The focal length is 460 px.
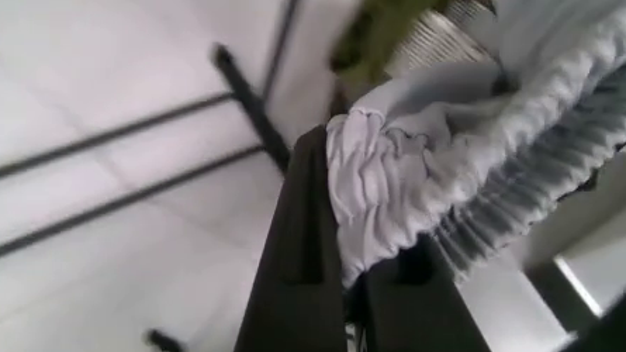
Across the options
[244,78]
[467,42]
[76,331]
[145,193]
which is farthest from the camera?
[244,78]

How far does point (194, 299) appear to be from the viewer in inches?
31.69

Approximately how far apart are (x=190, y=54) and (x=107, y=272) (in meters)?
0.52

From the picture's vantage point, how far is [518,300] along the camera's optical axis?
99.2 centimetres

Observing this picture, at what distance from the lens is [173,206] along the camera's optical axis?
867 mm

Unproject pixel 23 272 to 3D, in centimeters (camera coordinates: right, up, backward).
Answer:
(-48.6, -16.2, -75.1)

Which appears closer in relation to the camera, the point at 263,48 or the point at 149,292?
the point at 149,292

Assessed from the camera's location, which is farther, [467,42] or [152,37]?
[152,37]

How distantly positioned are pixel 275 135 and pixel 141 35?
0.40m

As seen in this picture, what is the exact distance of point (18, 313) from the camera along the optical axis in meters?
0.72

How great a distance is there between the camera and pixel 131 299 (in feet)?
2.55

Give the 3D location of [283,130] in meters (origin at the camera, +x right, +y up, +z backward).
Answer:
(-0.062, 0.102, -1.003)

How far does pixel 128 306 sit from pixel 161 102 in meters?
0.42

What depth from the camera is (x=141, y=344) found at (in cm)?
75.0

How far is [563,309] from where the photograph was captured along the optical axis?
3.183 feet

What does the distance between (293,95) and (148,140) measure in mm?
344

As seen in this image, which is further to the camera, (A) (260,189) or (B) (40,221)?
(A) (260,189)

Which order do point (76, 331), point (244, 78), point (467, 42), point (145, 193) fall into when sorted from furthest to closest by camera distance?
point (244, 78) > point (145, 193) > point (76, 331) > point (467, 42)

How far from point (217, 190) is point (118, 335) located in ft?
1.02

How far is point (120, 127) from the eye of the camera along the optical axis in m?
0.91

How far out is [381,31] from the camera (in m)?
0.60

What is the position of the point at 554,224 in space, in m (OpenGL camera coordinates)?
(0.576, -0.114, -1.101)

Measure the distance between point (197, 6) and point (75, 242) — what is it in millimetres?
640
